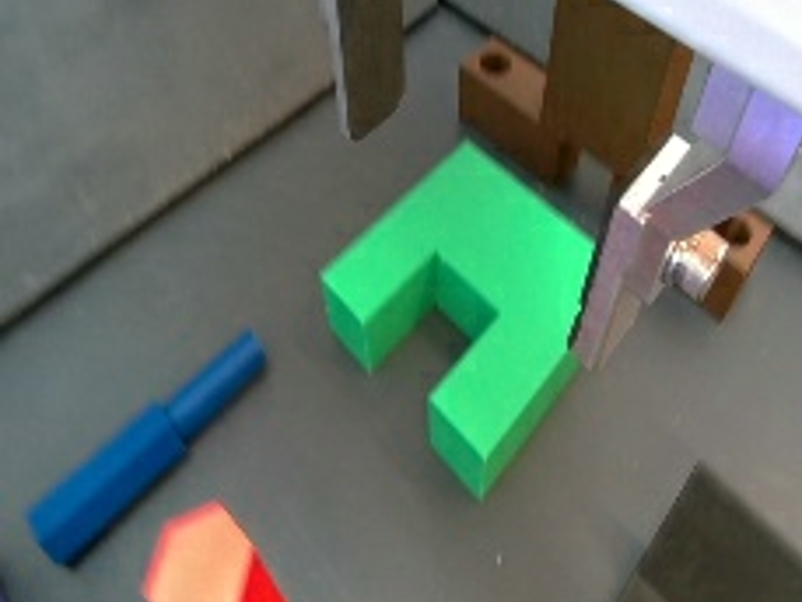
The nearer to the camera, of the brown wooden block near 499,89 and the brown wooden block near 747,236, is the brown wooden block near 747,236.
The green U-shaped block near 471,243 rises 30 millimetres from the table.
